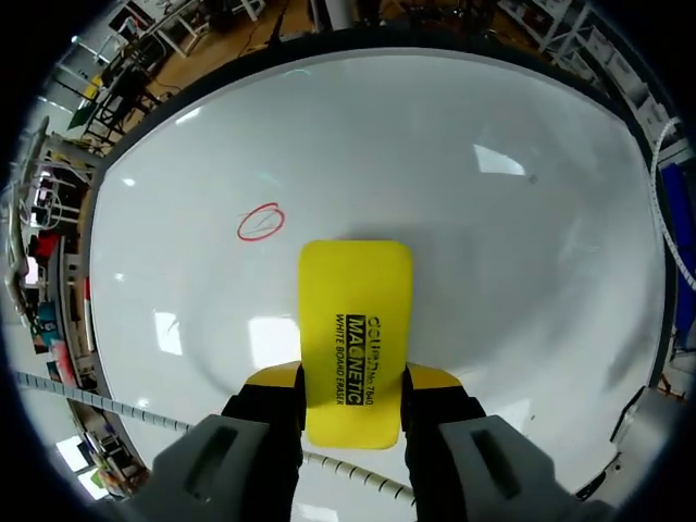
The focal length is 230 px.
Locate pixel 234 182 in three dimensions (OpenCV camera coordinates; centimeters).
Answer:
(-8.4, -5.9, 13.9)

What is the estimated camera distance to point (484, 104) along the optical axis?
118 mm

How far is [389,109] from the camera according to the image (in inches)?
4.98

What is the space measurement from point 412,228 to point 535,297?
0.09 meters

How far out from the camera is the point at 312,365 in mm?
95

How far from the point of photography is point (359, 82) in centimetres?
13.0

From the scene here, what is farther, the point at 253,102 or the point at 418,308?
the point at 253,102

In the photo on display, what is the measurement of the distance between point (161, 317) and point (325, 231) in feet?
0.55

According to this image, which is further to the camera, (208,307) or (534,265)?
(208,307)

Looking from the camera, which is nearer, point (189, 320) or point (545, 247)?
point (545, 247)

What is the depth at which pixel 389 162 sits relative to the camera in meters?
0.12

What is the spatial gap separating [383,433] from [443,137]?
17.5cm

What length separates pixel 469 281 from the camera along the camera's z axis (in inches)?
4.59

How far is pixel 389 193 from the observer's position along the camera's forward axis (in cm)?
12.4

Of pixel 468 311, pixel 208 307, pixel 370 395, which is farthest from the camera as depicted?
pixel 208 307

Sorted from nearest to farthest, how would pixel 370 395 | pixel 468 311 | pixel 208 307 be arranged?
1. pixel 370 395
2. pixel 468 311
3. pixel 208 307

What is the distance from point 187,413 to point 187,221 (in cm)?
17.7

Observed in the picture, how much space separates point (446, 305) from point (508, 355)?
0.185ft

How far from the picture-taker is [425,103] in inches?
4.87

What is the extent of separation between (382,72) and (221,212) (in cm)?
16.1

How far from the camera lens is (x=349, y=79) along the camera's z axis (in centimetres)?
13.2

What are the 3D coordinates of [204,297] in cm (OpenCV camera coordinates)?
(-10.6, 2.2, 13.8)

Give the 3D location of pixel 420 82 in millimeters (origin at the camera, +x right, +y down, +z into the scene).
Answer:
(50, -137, 125)
